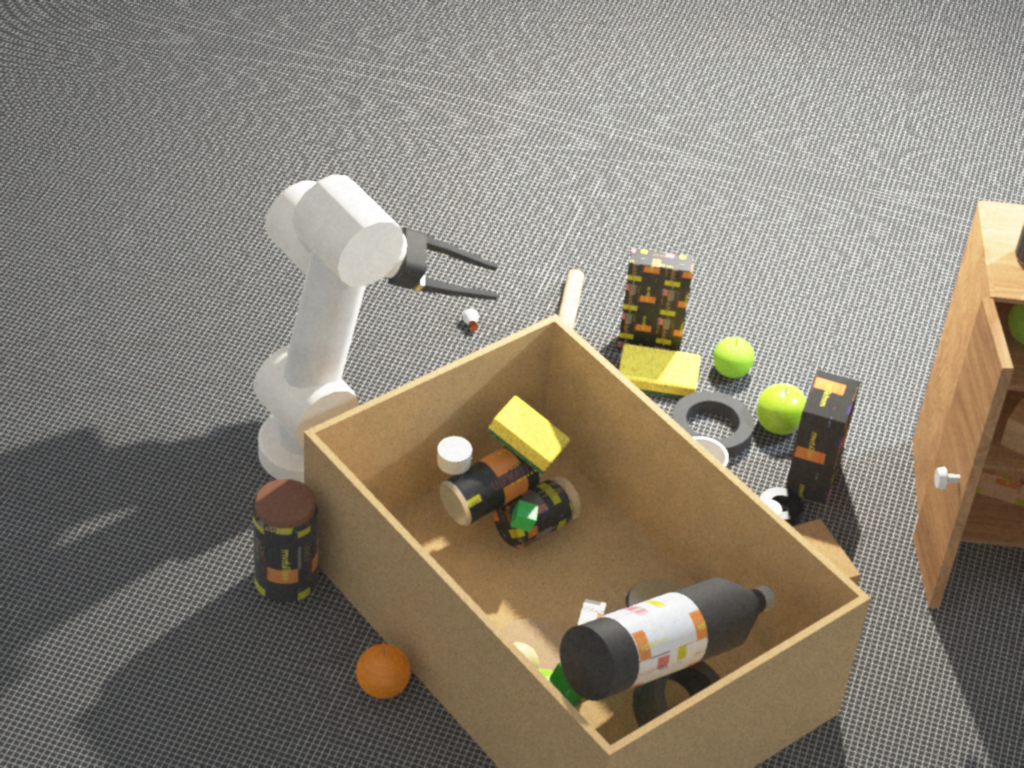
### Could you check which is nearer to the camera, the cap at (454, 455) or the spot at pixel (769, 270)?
The cap at (454, 455).

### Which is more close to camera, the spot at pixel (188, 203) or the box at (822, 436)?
The box at (822, 436).

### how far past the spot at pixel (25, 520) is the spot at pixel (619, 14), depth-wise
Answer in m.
~1.0 m.

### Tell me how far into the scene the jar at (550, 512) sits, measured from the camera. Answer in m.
~2.8 m.

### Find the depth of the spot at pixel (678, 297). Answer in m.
~3.0 m.

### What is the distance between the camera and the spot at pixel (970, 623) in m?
~2.8 m.

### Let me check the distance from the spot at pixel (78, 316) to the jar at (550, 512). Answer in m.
~0.8 m.

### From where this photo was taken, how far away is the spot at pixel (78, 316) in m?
~3.1 m.

